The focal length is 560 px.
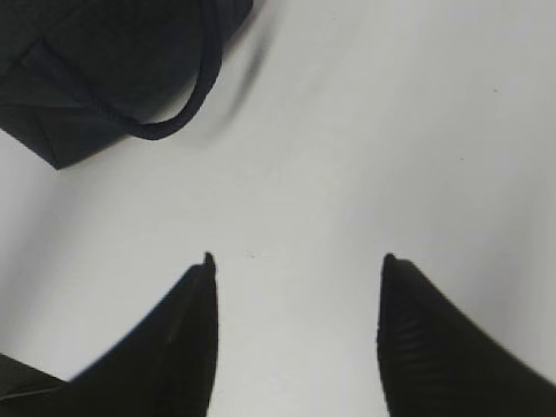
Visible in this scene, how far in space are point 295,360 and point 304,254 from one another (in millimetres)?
85

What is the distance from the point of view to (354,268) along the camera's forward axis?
46.8 cm

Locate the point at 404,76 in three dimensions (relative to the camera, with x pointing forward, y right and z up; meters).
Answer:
(0.504, 0.116, 0.120)

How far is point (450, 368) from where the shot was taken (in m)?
0.083

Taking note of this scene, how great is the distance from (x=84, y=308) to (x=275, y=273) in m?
0.159

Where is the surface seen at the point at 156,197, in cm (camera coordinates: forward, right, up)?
(49.7, -10.5, 1.0)

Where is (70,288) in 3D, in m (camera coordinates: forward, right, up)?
(0.483, -0.172, -0.066)

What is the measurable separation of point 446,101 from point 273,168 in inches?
6.52

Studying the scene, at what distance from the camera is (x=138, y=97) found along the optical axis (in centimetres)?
46.1

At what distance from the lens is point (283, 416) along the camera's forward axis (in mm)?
446

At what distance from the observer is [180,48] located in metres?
0.439

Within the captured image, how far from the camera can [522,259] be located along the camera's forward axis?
0.459 meters

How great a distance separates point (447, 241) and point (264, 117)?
19.3 cm

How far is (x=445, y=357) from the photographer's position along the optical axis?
86 mm

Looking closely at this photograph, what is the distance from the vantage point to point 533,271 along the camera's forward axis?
1.495 feet

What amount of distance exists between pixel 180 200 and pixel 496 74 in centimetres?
30.4

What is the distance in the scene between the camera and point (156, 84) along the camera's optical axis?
46.1 centimetres

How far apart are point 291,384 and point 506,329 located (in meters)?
0.175
